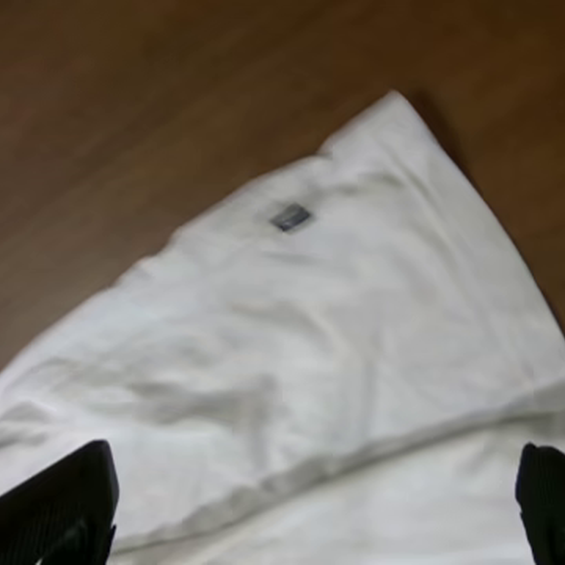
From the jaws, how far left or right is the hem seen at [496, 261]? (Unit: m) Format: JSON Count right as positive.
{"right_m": 0.076}

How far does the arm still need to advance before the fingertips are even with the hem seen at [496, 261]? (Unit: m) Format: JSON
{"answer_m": 0.143}

